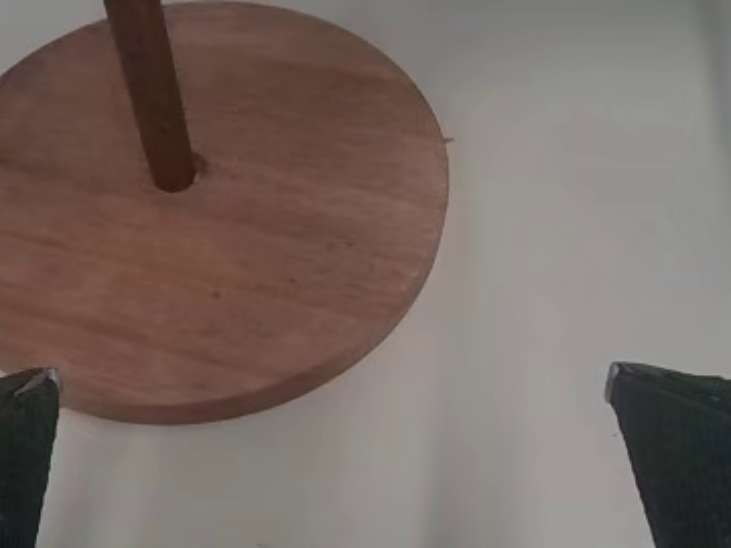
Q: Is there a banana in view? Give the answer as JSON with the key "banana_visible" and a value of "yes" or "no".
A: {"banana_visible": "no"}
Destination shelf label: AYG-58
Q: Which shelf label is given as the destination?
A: AYG-58
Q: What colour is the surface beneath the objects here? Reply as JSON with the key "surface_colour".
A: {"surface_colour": "white"}
Q: Pixel (671, 165) or the wooden pole near (135, 3), farther from camera?
A: Pixel (671, 165)
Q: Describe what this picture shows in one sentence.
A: A round wooden disc with a wooden rod standing up from it sits on a pale surface, with two dark gripper fingers at the lower edges of the view.
Q: Check if pixel (530, 490) is closer to camera than pixel (628, 443). Yes or no?
A: No
